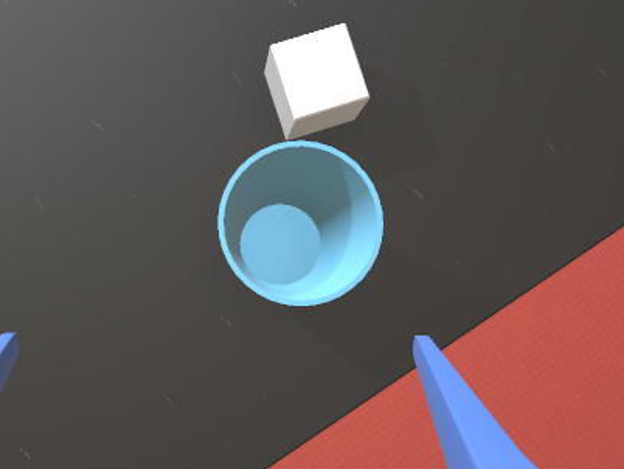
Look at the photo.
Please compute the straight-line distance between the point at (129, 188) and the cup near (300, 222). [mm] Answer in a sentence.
Taking depth into account, the point at (129, 188) and the cup near (300, 222) are 120 millimeters apart.
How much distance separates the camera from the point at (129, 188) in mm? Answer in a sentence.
Seen from the camera, the point at (129, 188) lies at a depth of 458 millimeters.
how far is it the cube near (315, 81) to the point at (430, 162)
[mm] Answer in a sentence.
The actual distance between the cube near (315, 81) and the point at (430, 162) is close to 109 millimeters.
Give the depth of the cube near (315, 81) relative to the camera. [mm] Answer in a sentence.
Looking through the camera, the cube near (315, 81) is about 434 millimeters away.
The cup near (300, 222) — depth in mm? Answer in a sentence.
Looking through the camera, the cup near (300, 222) is about 468 millimeters away.
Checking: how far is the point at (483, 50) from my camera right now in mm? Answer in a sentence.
The distance between the lens and the point at (483, 50) is 507 millimeters.
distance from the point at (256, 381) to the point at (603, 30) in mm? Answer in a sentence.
A string stretched from the point at (256, 381) to the point at (603, 30) would measure 353 millimeters.
